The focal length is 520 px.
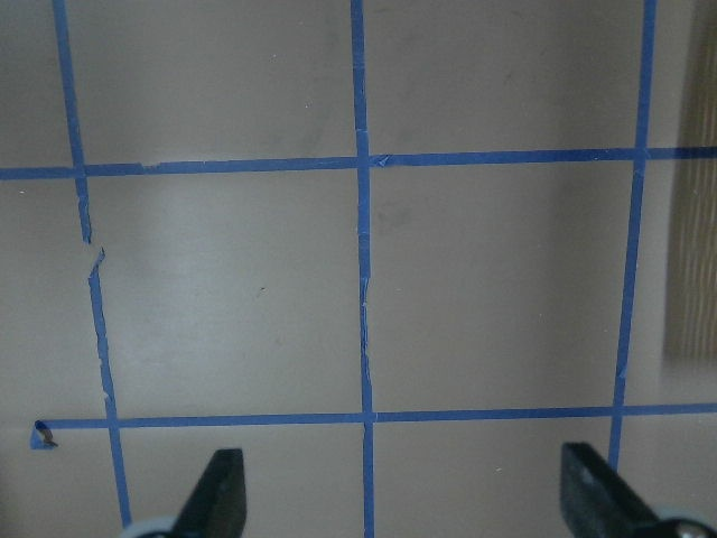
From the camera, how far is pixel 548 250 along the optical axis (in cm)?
46.4

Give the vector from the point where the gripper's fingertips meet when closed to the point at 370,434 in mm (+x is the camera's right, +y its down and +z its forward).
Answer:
(-6, 104, 342)

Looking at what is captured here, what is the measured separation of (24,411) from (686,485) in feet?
2.149

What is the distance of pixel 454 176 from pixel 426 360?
17.1 centimetres

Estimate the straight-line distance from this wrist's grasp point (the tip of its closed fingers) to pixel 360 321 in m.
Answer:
0.318

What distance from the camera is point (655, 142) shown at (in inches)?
17.46

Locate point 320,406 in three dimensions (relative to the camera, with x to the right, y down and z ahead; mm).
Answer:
(-42, 135, 496)

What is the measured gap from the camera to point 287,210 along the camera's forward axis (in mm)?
455

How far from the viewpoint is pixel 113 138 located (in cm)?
44.2

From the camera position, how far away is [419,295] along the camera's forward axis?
1.550ft

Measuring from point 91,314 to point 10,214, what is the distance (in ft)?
0.363

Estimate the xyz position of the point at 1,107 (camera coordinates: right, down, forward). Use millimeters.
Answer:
(-308, -134, 436)

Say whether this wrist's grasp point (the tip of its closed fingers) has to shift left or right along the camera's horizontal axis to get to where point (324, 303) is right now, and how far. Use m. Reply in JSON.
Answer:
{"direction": "left", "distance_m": 0.048}

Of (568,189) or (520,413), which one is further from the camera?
(520,413)

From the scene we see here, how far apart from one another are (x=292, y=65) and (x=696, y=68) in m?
0.337

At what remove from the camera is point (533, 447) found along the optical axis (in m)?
0.505

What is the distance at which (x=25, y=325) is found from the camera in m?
0.477

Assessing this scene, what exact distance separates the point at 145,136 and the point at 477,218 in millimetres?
296

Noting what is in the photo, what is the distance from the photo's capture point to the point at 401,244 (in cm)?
46.2

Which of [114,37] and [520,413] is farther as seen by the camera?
[520,413]

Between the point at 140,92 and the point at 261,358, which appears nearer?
the point at 140,92

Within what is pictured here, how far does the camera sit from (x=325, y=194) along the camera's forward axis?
0.453 metres

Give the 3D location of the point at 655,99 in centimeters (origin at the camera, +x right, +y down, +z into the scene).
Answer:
(24.5, -14.0, 43.6)

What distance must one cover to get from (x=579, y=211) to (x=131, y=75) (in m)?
0.400

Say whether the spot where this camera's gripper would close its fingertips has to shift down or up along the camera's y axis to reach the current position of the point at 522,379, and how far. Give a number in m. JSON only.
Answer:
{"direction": "down", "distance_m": 0.048}
